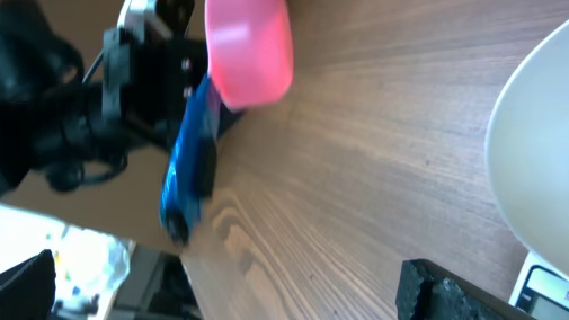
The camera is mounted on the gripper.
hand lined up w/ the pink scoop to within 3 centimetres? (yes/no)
No
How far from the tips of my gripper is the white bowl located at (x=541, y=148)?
About 23.6 centimetres
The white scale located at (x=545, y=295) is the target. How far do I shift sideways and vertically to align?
20.7 centimetres to the right; 12.1 centimetres down
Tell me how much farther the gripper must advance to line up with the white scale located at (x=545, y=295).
About 10.5 centimetres
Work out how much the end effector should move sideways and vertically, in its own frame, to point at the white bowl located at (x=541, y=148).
19.3 centimetres to the right; 2.7 centimetres down
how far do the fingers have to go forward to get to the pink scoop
About 11.1 centimetres
